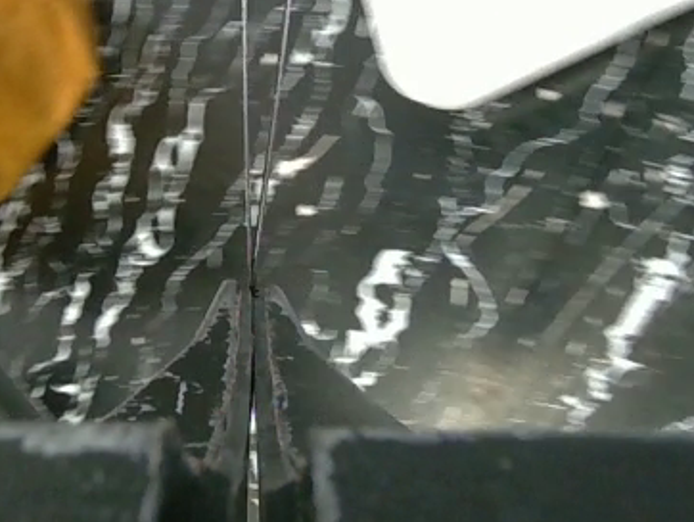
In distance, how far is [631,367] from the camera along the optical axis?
11.26 inches

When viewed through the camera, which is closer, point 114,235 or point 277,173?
point 277,173

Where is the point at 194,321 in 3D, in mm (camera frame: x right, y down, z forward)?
(-83, 33, 405)

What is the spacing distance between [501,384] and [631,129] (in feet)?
0.364

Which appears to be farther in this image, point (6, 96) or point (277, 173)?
point (6, 96)

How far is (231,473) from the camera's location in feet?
0.206

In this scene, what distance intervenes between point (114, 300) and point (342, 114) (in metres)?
0.183

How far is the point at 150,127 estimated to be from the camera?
1.461 feet

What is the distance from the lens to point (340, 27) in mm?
378

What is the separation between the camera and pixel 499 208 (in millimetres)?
320

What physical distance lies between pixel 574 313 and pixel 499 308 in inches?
1.17

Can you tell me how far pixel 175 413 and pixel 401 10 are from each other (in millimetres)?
295

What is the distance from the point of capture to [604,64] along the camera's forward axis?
0.304m

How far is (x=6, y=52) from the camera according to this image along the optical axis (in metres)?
0.440

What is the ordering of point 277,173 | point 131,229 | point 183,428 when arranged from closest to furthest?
point 183,428
point 277,173
point 131,229

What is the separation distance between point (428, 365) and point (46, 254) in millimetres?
287

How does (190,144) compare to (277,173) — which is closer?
(277,173)

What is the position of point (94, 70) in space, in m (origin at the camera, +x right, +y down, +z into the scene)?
(-0.167, -0.127, 0.477)

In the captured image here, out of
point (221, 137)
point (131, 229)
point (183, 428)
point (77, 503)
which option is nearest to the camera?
point (77, 503)

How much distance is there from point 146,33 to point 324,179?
18.1cm

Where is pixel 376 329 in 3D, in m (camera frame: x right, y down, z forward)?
(0.013, 0.030, 0.344)

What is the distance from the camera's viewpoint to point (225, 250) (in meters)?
0.400

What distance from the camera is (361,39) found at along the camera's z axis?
36.9 cm
